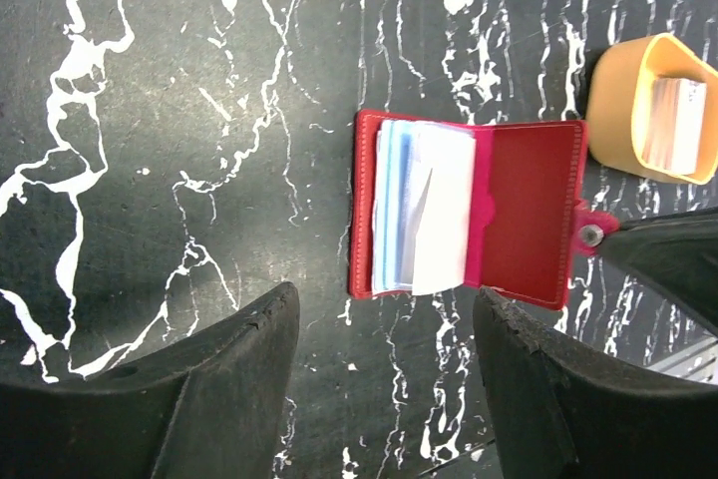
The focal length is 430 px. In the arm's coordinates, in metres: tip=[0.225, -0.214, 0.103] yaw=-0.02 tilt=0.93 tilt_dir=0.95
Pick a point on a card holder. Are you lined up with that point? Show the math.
Card holder: at (527, 210)
Going straight down, the gripper lands at: (281, 257)
Gap right in the image ≈ 0.117 m
Gap up in the image ≈ 0.023 m
Image right, in the arm's axes = (cos(yaw), sin(yaw)) = (cos(-0.02), sin(-0.02)) = (1.000, -0.020)
Image up, in the arm's axes = (-sin(yaw), cos(yaw)) = (0.020, 1.000)
Move = gap right × image right + gap up × image up = 0.117 × (1.000, -0.020) + 0.023 × (0.020, 1.000) = (0.117, 0.021) m
Target = tip + move = (0.225, -0.214) + (0.117, 0.021) = (0.342, -0.193) m
Length of the move = √(0.117² + 0.021²) = 0.119 m
Lined up (within 0.02 m)? 0.119 ≥ 0.02, so no
